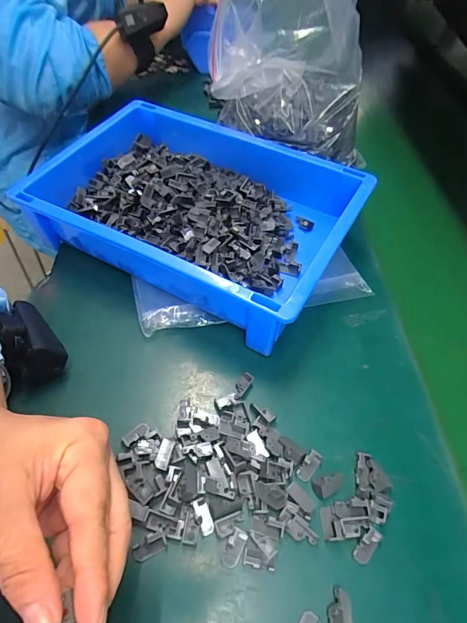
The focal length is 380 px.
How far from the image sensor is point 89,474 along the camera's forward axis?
16.3cm

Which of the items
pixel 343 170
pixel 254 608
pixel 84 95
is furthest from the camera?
pixel 84 95

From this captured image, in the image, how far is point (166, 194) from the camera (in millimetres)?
388

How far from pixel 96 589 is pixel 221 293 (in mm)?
199

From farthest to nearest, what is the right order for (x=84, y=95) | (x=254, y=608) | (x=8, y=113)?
(x=8, y=113)
(x=84, y=95)
(x=254, y=608)

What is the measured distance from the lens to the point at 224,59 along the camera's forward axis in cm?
42.5

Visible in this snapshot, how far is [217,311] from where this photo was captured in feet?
1.111

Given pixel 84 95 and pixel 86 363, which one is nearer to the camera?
pixel 86 363

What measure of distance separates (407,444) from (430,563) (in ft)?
0.252

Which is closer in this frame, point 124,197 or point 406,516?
point 406,516

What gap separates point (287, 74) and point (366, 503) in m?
0.387

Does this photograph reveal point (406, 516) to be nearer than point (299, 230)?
Yes

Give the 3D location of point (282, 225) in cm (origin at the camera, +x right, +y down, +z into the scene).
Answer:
(5.2, -9.3, 40.5)

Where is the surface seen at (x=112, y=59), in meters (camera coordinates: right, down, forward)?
(-0.172, -0.358, 0.526)

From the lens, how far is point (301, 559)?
0.244m

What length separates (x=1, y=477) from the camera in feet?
0.505

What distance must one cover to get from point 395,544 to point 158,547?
157 mm

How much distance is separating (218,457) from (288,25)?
1.525 ft

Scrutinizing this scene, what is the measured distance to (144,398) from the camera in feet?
0.998

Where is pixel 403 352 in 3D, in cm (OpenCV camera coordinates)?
(15.5, 3.8, 34.8)

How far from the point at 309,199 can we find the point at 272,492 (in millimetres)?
314

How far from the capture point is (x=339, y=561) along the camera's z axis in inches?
9.69

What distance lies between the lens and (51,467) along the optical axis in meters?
0.164
